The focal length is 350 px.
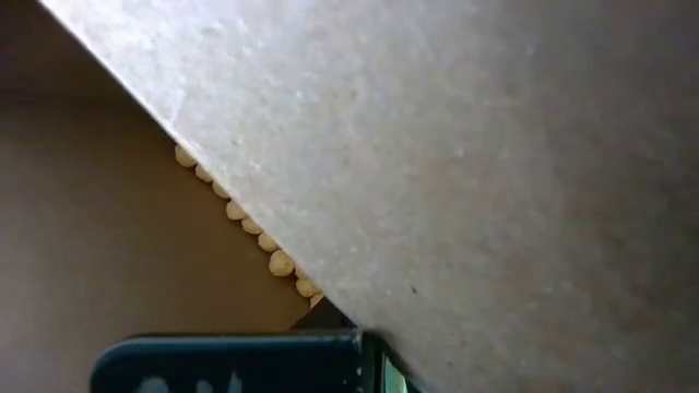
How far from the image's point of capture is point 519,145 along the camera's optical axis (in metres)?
0.04

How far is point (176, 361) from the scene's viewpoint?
0.117 feet

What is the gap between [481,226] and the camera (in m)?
0.04

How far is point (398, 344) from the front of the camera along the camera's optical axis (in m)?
0.05

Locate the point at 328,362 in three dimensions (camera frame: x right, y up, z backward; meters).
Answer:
(-0.003, -0.016, -0.036)

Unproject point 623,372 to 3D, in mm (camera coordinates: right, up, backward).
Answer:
(28, -18, -36)

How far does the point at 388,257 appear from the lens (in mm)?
48

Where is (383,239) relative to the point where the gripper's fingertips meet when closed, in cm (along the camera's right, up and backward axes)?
(-0.6, 1.4, 6.2)

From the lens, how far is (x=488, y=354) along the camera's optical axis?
0.141ft

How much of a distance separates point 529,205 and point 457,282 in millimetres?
13

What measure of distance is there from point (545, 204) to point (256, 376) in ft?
0.12

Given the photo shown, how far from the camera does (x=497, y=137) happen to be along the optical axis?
0.04 metres

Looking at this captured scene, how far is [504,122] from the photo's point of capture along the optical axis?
0.119 feet

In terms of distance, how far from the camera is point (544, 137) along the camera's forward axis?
0.116 ft

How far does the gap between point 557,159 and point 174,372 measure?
4.5 cm

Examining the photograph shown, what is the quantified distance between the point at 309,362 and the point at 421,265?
0.062 feet

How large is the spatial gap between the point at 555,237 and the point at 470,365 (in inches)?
0.85

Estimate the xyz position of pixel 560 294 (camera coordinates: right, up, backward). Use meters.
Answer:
(0.024, -0.011, -0.041)

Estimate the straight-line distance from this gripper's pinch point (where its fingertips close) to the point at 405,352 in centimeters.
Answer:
5.7
